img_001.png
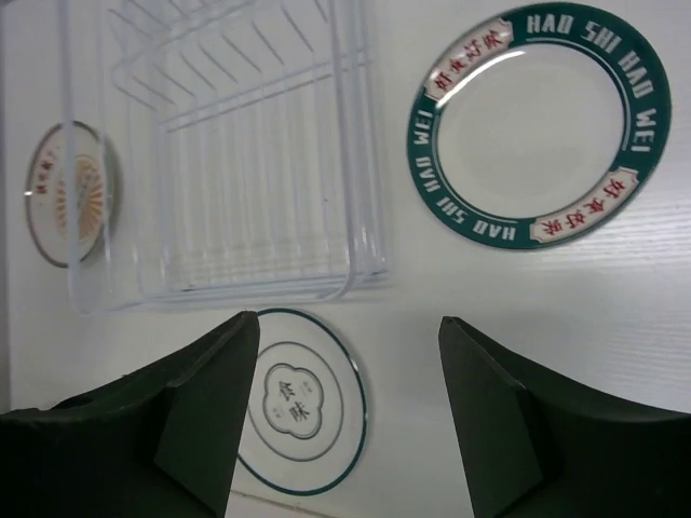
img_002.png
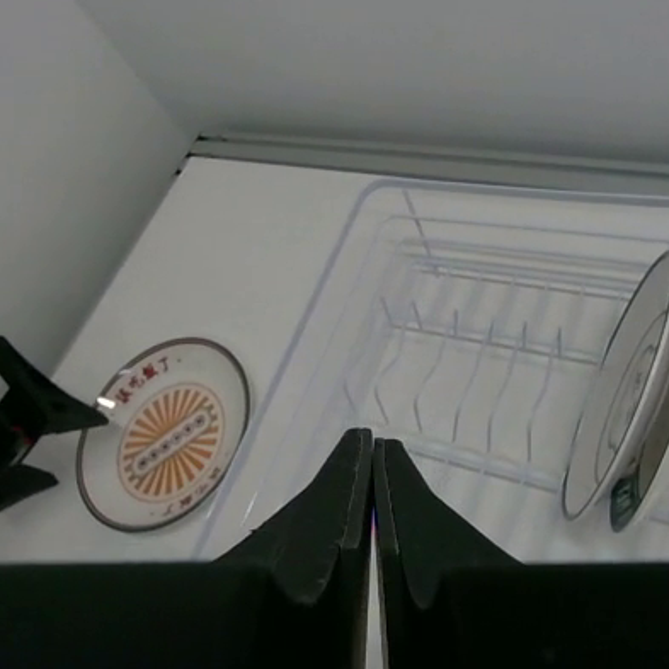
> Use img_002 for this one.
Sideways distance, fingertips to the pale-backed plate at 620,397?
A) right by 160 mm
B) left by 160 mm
A) right by 160 mm
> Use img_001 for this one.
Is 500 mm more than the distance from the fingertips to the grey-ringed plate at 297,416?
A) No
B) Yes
B) Yes
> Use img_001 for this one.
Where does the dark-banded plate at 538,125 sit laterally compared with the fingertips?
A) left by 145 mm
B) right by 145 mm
B) right by 145 mm
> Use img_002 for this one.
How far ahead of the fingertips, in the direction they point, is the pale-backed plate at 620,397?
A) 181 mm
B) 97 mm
A) 181 mm
